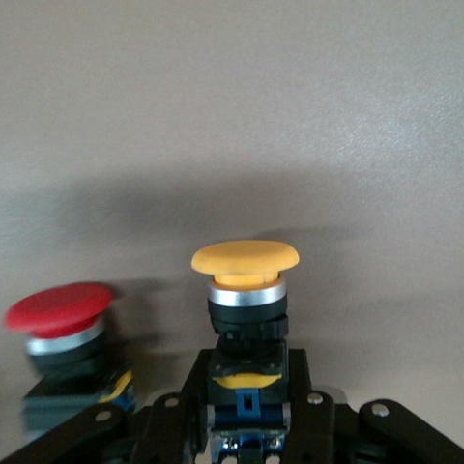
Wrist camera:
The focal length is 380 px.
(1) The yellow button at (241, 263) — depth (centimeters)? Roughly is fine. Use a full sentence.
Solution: The yellow button at (241, 263) is at a depth of 13 cm.
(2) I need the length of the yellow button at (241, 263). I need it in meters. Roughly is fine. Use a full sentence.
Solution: The estimate for the length of the yellow button at (241, 263) is 0.04 m.
